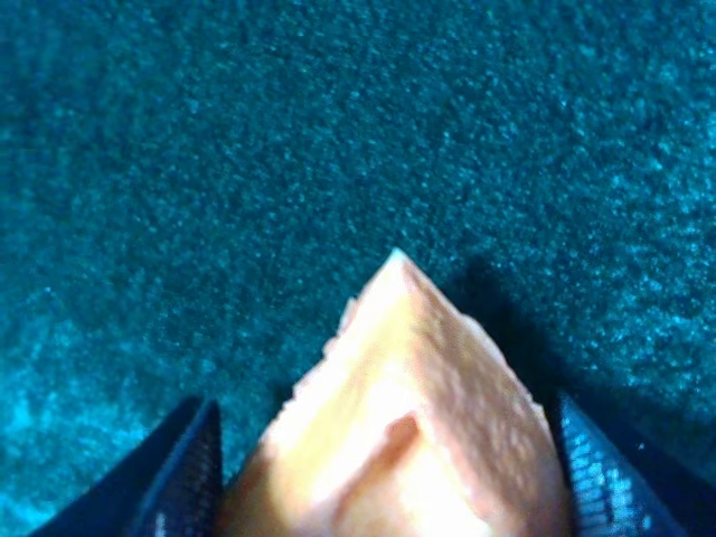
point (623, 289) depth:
0.14 meters
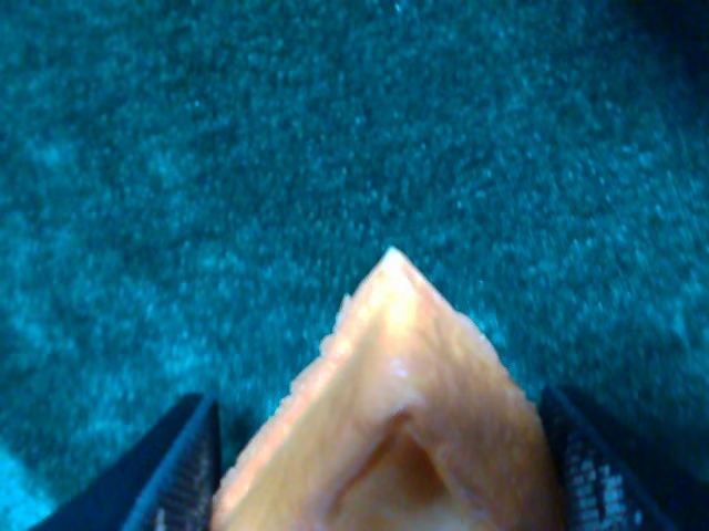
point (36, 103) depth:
0.14 meters
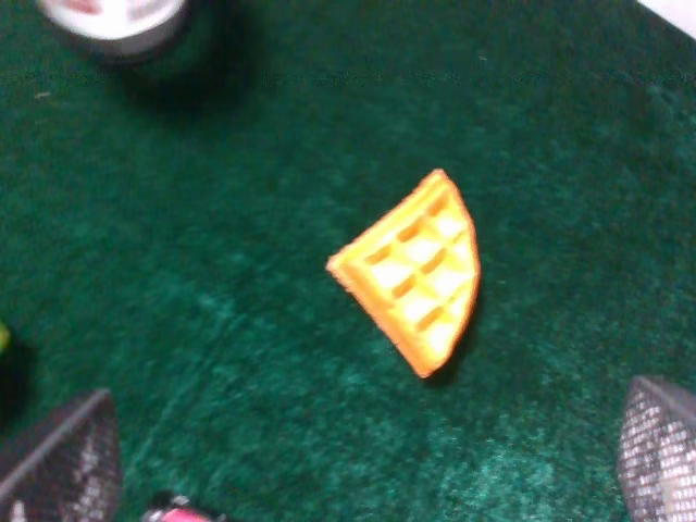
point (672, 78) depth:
0.44 meters
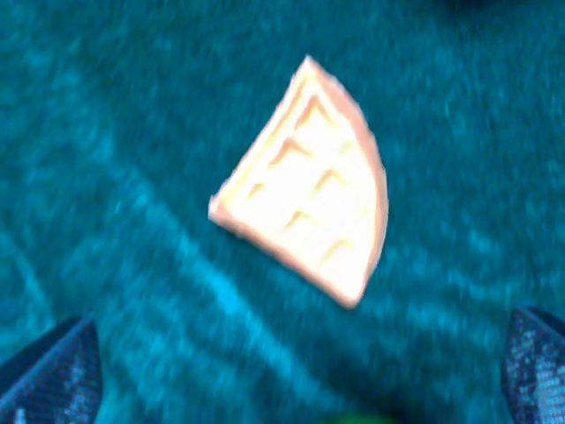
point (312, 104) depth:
0.23 meters
